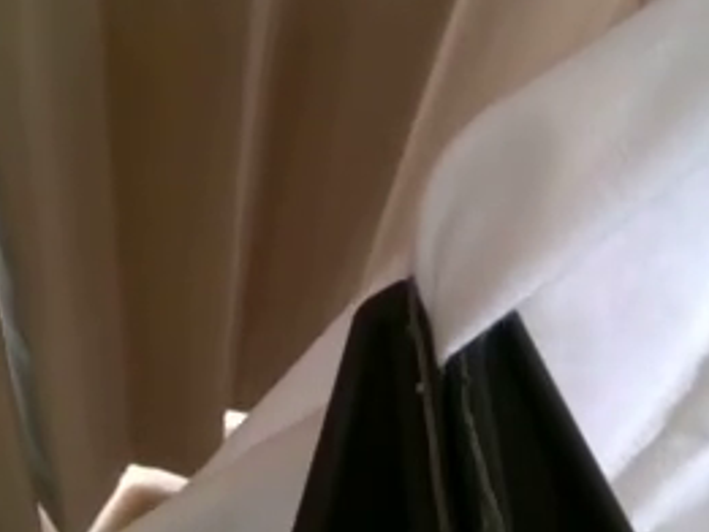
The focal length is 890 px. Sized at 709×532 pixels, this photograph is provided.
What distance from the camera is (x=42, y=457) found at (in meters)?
0.93

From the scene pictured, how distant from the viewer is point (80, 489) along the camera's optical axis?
3.374 feet

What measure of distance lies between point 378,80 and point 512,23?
137mm

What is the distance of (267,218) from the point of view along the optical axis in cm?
88.0

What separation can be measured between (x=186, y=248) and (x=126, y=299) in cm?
10.6

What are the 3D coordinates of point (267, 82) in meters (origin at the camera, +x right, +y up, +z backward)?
(-0.069, 0.145, -0.724)

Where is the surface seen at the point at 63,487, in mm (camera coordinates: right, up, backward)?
(-328, -250, -982)

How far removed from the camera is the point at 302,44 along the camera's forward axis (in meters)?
0.71

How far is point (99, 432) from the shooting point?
993 millimetres

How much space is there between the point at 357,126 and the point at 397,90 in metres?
0.05

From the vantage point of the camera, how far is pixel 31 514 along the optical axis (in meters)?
1.00

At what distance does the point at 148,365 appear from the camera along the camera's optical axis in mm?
975

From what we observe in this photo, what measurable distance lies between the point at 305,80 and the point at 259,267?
0.860 feet

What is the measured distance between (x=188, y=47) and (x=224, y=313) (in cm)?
33.4

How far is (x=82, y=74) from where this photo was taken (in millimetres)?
618

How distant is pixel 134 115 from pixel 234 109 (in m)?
0.08

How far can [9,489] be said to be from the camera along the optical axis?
3.090 feet

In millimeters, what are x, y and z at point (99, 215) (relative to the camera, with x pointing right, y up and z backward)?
(-212, 41, -742)
